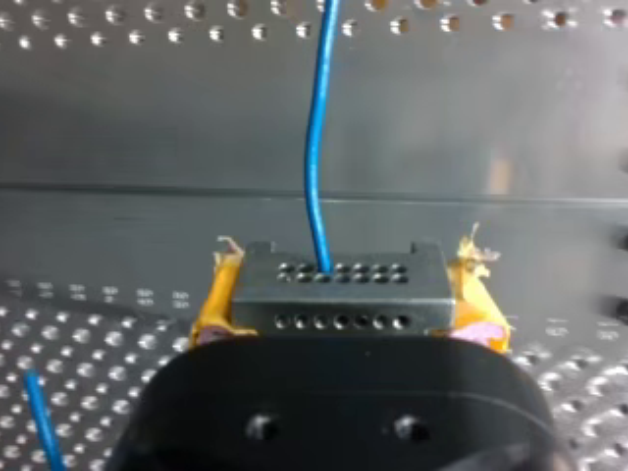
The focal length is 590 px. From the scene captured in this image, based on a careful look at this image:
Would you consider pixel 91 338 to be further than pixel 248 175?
Yes

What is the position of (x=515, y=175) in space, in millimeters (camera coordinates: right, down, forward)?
(89, -26, 257)

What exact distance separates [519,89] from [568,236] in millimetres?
68

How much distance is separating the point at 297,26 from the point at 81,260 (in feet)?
0.58

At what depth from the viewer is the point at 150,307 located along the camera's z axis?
333 millimetres

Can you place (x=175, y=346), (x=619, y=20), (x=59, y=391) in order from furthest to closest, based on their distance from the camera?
(x=59, y=391) > (x=175, y=346) > (x=619, y=20)

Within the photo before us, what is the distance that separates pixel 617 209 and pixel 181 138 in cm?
20.7

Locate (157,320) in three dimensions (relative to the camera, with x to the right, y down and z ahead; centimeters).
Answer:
(-8.7, 4.8, 33.3)

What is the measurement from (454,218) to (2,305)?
0.27m

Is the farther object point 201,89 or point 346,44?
point 201,89

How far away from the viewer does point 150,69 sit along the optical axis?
300 millimetres

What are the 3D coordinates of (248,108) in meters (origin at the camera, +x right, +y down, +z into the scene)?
(-0.032, -0.061, 0.289)

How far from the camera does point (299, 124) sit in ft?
0.93

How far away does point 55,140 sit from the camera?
32.6cm

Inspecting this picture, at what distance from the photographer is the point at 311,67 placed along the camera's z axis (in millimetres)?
275

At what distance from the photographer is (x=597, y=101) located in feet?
0.79

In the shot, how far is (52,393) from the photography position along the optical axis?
36.8 centimetres

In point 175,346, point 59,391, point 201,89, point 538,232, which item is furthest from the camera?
point 59,391

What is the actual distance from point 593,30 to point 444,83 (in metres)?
0.06

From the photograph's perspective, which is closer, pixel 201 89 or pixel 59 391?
pixel 201 89

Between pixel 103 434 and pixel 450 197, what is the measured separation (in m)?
0.25

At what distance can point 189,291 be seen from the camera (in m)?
0.32

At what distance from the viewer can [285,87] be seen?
0.921 ft
